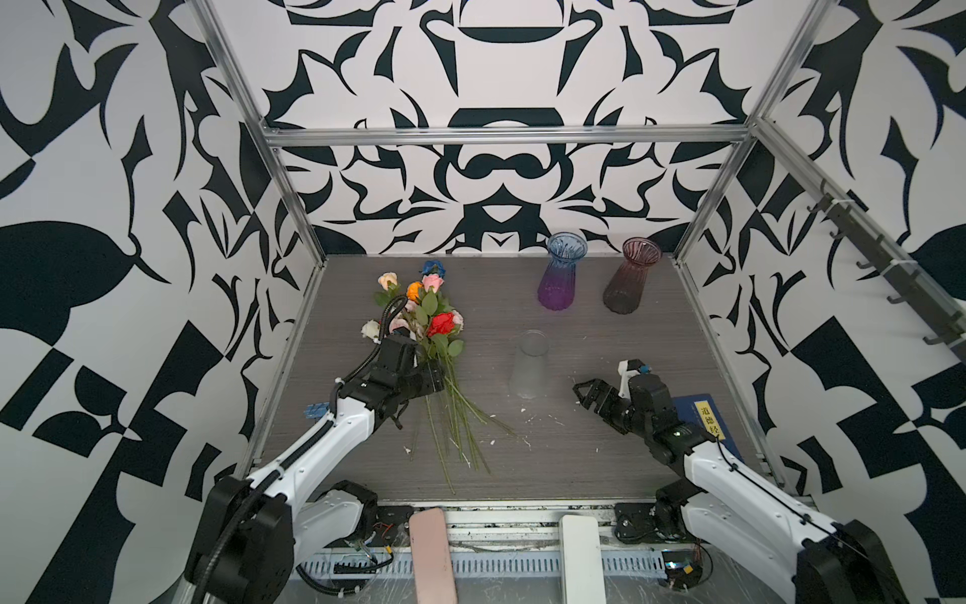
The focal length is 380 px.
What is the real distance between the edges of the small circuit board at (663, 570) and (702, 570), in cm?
6.8
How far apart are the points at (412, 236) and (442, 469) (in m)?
0.713
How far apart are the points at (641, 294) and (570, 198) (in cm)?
34.4
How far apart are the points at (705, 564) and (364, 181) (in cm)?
117.5
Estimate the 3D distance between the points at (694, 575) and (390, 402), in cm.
65.1
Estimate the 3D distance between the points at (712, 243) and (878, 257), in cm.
53.3
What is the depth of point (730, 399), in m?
0.956
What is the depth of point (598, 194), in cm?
112.3
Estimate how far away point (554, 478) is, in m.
0.816
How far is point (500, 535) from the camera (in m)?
0.745
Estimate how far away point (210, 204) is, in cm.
78.9
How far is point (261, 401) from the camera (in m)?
0.969
